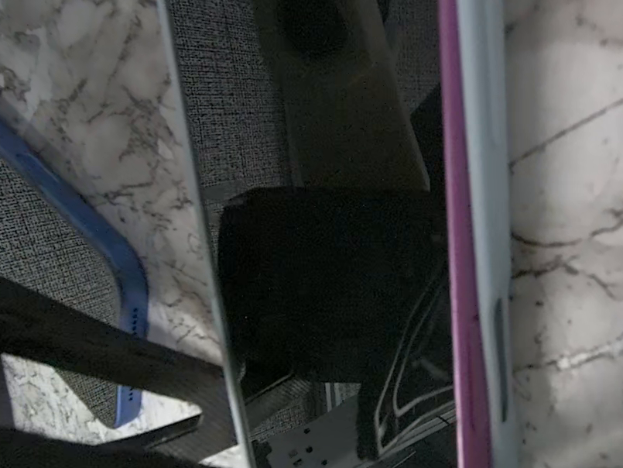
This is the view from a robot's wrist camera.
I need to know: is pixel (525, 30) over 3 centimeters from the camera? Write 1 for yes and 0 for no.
1
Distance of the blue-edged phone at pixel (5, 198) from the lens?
Approx. 20.6 centimeters.
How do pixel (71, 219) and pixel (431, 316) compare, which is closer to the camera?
Pixel (431, 316).
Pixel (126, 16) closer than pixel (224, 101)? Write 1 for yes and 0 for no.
0
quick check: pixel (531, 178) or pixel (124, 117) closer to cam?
Pixel (531, 178).
